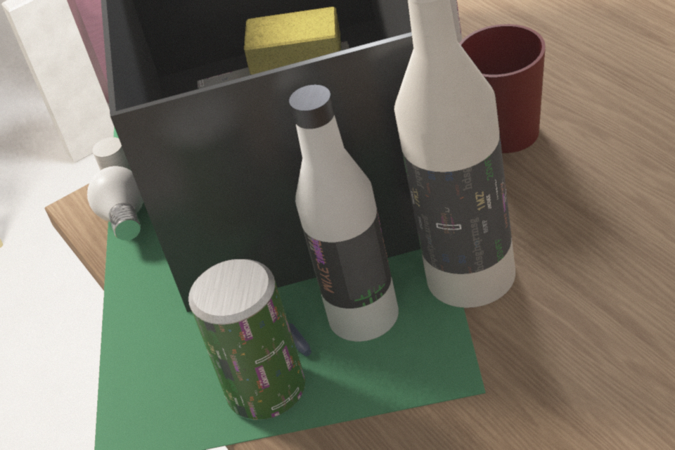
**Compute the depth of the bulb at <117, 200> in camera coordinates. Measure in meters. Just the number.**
1.114

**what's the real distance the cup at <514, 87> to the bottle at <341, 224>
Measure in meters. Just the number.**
0.259

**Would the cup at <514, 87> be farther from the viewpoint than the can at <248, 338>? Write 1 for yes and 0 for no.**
1

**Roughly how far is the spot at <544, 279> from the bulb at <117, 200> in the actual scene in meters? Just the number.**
0.404

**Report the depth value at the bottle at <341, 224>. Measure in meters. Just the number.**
0.896

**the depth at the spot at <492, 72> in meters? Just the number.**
1.136

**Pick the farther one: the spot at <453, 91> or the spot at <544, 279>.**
spot at <544, 279>

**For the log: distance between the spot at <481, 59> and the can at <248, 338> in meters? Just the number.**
0.402

